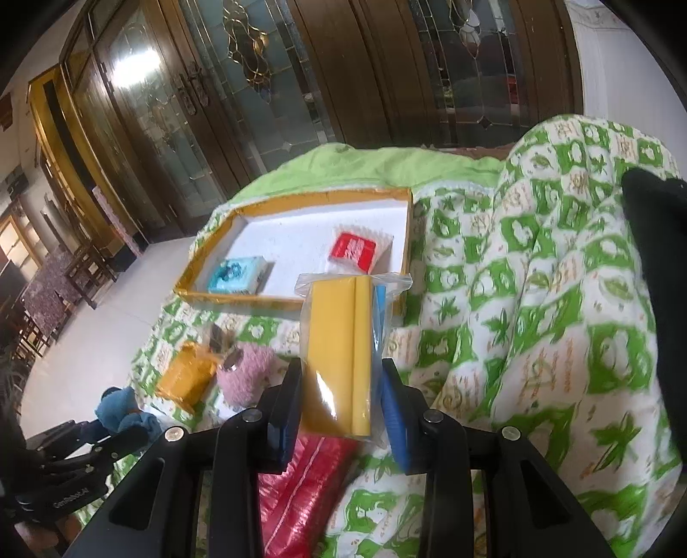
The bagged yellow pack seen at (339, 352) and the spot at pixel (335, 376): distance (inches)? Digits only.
0.4
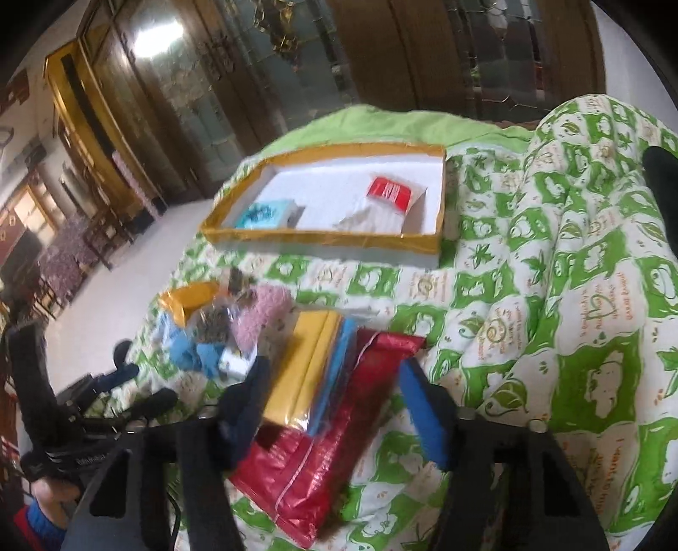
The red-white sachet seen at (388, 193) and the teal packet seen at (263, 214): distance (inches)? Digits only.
6.4
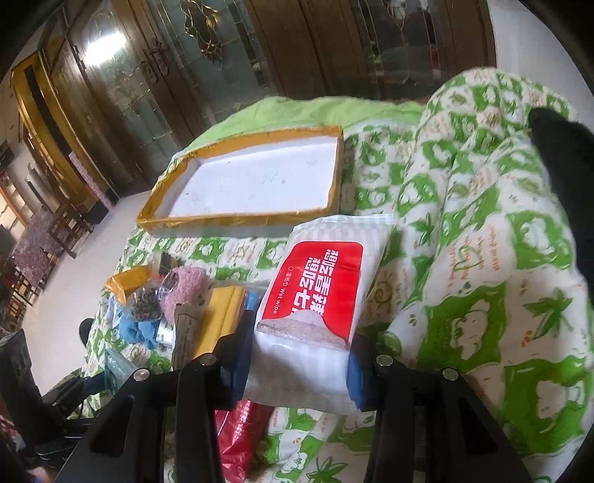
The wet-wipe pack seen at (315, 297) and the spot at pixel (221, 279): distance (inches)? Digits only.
6.2
